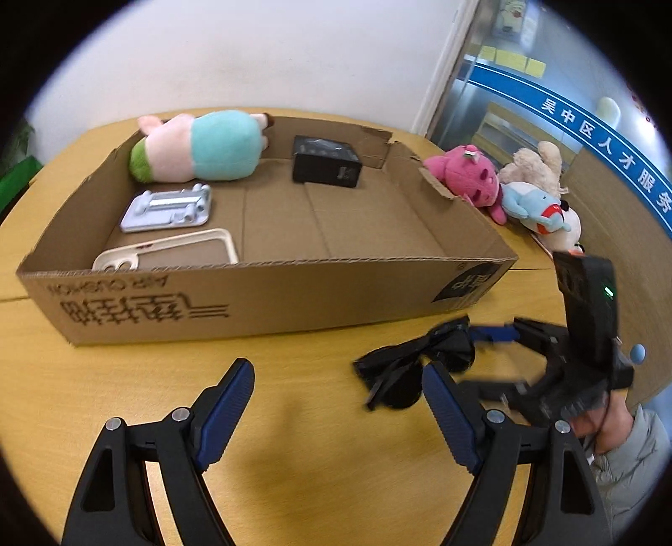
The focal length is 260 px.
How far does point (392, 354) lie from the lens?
0.646ft

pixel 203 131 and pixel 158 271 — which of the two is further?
pixel 203 131

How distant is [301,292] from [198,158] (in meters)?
0.241

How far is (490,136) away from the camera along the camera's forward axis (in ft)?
2.323

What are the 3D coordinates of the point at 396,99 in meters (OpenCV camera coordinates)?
(0.230, -0.742, 0.782)

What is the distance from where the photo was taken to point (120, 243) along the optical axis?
0.202 m

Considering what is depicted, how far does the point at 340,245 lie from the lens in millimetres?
282

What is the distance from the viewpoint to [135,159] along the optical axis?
8.77 inches

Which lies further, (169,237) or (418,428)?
(169,237)

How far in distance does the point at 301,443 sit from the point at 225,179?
1.032ft

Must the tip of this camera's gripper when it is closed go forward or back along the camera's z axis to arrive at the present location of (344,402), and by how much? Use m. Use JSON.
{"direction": "forward", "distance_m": 0.050}

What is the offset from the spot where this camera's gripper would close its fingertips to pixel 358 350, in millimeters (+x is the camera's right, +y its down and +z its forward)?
(18, 15, 82)

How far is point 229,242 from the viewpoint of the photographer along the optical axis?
235mm

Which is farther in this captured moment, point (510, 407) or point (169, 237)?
point (169, 237)

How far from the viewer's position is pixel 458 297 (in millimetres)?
238

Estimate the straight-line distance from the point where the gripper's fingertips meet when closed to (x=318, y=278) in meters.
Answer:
0.049

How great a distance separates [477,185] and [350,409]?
1.604ft

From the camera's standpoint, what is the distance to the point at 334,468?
0.147 metres

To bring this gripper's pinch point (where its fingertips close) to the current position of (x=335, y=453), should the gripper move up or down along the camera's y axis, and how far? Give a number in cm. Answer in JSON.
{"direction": "down", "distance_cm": 7.7}

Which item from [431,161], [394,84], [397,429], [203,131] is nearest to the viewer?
[397,429]

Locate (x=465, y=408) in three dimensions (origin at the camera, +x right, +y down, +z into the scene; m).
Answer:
(0.045, 0.041, 0.076)

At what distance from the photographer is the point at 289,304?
168 mm

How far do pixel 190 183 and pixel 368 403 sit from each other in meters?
0.340

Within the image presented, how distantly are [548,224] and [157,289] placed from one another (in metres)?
0.616

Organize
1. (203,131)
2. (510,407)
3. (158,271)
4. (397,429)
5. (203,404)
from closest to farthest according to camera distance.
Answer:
(203,404) → (158,271) → (510,407) → (397,429) → (203,131)

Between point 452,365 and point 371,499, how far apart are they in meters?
0.134

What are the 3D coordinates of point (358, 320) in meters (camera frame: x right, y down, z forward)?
(0.018, 0.024, 0.216)
